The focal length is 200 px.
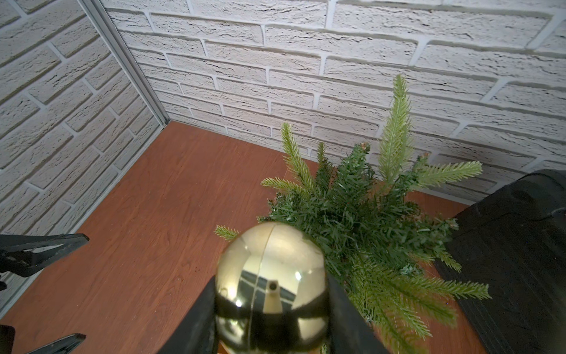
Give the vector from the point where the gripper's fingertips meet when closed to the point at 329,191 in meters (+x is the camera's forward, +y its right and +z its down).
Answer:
(0.112, 0.058, -0.034)

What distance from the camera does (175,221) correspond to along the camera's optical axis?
0.564 m

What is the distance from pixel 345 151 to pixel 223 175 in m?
0.377

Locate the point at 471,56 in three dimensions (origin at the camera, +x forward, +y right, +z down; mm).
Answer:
(324, 325, -178)

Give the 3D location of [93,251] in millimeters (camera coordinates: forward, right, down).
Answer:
(536, -485, 196)

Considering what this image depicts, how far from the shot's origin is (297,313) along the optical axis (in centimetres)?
6.9

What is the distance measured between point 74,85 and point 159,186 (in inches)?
12.30

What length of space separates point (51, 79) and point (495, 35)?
0.865 metres

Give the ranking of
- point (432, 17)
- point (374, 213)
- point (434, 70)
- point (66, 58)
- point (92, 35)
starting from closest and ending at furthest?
1. point (374, 213)
2. point (432, 17)
3. point (434, 70)
4. point (66, 58)
5. point (92, 35)

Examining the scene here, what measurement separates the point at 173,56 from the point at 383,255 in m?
0.644

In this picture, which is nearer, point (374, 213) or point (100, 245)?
point (374, 213)

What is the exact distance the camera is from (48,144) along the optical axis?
49.6 cm

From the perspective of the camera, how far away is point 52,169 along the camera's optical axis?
523mm

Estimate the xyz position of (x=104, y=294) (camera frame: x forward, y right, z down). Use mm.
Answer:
(484, -411, 274)

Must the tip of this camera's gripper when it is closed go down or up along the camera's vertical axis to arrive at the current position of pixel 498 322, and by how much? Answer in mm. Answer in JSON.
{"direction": "down", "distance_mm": 180}

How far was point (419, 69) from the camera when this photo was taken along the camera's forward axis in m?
0.368

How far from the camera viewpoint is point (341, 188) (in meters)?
0.200

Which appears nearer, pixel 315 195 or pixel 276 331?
pixel 276 331

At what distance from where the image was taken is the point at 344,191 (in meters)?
0.201

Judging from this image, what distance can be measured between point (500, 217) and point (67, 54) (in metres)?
0.912

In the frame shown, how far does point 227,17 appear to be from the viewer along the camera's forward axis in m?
0.424

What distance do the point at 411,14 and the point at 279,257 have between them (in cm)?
41.5

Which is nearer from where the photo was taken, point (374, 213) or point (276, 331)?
point (276, 331)

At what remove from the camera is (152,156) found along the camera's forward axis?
68.6 cm

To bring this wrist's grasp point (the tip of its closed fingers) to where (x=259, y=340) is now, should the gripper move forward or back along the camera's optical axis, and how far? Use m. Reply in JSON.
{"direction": "back", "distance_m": 0.028}

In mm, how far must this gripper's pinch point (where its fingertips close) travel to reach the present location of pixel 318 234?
92

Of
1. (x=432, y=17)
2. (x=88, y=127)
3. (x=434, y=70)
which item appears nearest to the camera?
(x=432, y=17)
